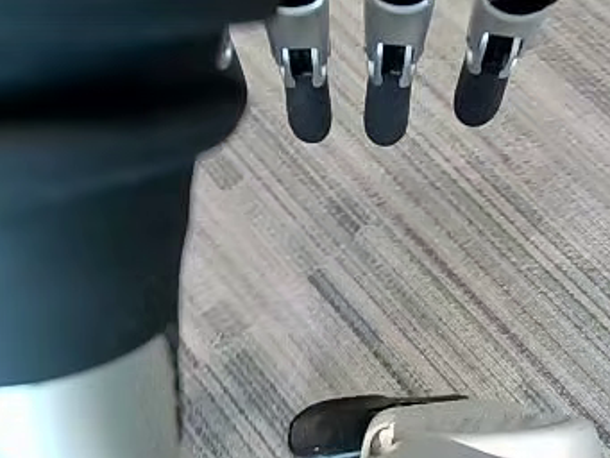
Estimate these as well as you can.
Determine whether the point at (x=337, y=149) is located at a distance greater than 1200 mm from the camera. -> no
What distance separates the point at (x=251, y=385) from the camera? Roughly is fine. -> 557 mm
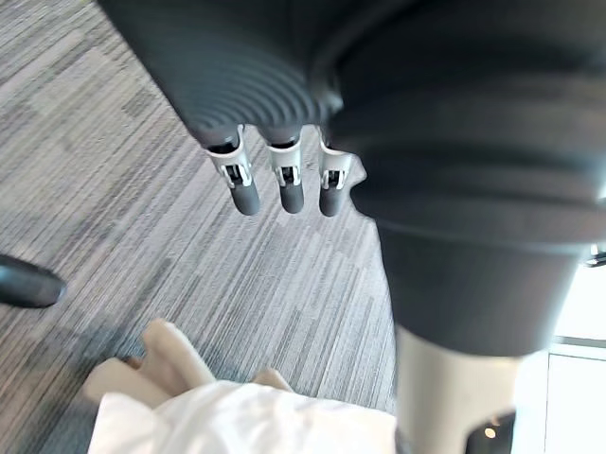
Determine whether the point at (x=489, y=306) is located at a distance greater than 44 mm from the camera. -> yes
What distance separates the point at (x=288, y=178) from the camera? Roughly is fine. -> 165 mm
